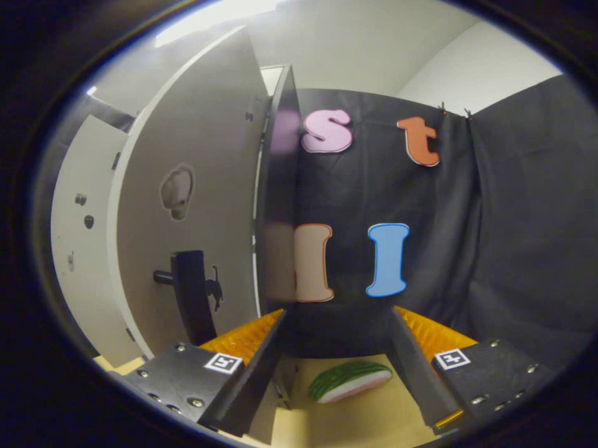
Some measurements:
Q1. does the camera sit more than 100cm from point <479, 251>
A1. Nope.

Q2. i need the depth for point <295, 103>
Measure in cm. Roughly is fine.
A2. 52cm.

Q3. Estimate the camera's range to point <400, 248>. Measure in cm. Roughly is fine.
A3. 66cm.

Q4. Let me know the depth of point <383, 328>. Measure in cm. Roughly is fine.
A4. 66cm.

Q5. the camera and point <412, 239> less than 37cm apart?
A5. Nope.

